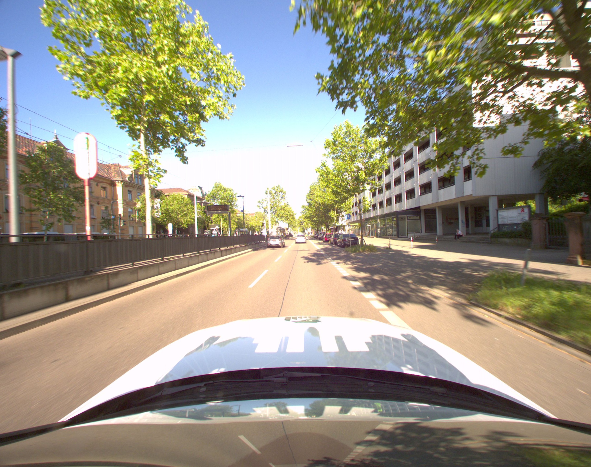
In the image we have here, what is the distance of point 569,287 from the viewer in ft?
13.4

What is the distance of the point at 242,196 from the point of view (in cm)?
2075

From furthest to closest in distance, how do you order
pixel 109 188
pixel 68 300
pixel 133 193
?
pixel 133 193, pixel 109 188, pixel 68 300

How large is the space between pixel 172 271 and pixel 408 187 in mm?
32890

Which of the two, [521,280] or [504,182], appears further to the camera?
[504,182]

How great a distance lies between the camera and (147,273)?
7181mm

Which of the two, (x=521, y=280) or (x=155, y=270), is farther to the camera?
(x=155, y=270)

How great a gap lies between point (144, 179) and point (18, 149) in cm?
471

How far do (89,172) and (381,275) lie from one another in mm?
8951

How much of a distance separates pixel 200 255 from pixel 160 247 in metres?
2.84

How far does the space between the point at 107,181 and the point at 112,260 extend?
54.9 meters

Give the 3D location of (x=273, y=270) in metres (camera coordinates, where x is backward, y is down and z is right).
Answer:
(-9.04, 1.52, -1.05)

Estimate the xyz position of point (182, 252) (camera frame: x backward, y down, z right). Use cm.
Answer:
(-962, 89, -508)

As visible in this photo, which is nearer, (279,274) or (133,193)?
(279,274)

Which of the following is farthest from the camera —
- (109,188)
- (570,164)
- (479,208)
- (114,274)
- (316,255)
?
(109,188)

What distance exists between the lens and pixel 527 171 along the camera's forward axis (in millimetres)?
19697

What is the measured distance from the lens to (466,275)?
6892mm

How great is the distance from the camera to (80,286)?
16.5 feet

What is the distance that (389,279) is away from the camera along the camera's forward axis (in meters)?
6.96

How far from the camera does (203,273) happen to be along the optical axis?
845cm

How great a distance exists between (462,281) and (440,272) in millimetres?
1388

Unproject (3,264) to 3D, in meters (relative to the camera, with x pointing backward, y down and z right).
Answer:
(-3.85, 0.56, -5.16)

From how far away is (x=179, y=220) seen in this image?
50.5 metres
